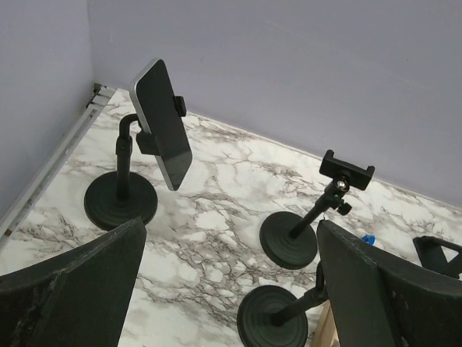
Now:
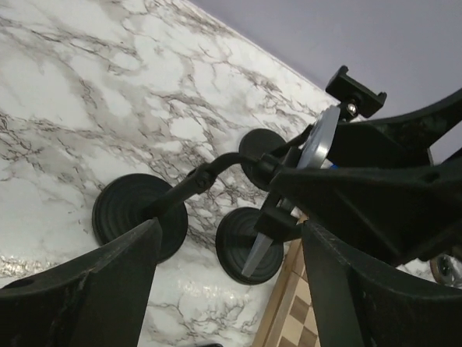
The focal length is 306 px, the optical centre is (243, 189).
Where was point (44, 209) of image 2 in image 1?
hidden
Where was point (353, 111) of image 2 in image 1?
[343, 186]
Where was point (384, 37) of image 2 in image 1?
[387, 113]
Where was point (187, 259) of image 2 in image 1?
[208, 337]
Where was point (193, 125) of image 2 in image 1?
[216, 217]
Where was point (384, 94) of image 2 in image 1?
[372, 167]
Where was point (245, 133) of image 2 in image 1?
[265, 218]
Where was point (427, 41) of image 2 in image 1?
[431, 109]
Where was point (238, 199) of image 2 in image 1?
[260, 278]
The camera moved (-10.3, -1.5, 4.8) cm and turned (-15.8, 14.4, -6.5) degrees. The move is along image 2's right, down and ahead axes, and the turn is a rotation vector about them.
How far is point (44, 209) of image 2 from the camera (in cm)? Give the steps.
Same point in image 1: hidden, so can't triangulate
Depth ~ 31.7 cm
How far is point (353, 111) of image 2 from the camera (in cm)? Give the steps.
Same point in image 1: (343, 186)
Lens distortion: small
With the camera's turn undone = (343, 186) rotated by (15.8, -14.4, 6.5) degrees = (269, 108)
Parallax in x = 269 - 353 = -84 px
Pixels from centre = 269 - 243 = 26 px
Depth = (focal length * move right - pixels from centre * move ahead) / parallax = (306 * (-10.3) - 26 * 4.8) / (-84) = (-3151.8 - 124.8) / (-84) = -3276.6 / (-84) = 39.0 cm
